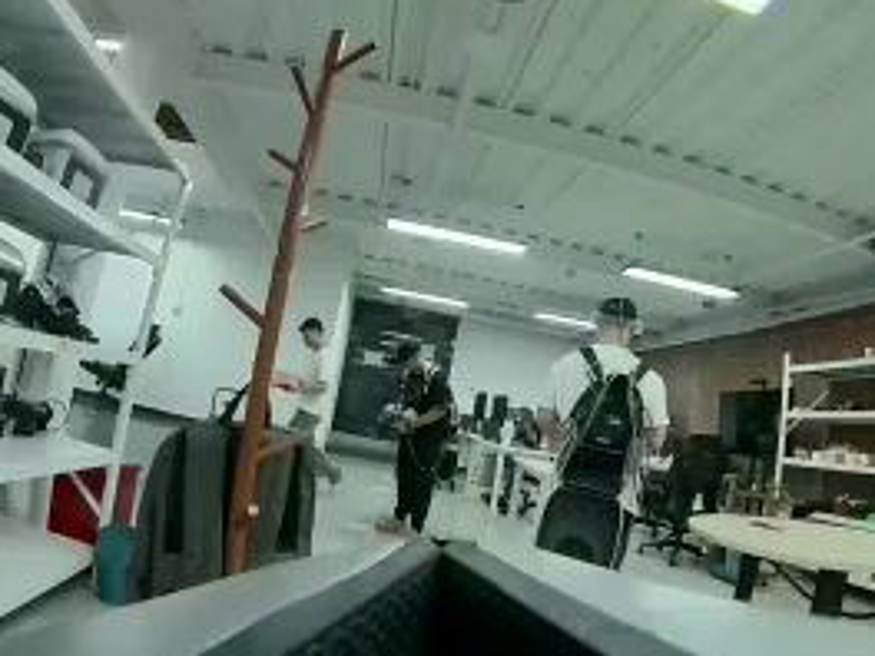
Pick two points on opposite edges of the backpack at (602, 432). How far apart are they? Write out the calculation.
True size ≈ 39.1 cm
Endpoints: (593, 482), (614, 375)
Size in the image = √((614 − 593)² + (482 − 375)²) = 109 px
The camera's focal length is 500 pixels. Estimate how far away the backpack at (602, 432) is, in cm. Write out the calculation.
Depth = focal length × true size ÷ size in the image = 500 × 39.1 ÷ 109 = 179.4 cm
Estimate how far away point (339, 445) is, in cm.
576.8
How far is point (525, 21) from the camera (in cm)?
211.8
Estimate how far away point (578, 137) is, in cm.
285.2
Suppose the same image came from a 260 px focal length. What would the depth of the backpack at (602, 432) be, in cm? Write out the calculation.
Depth = focal length × true size ÷ size in the image = 260 × 39.1 ÷ 109 = 93.3 cm
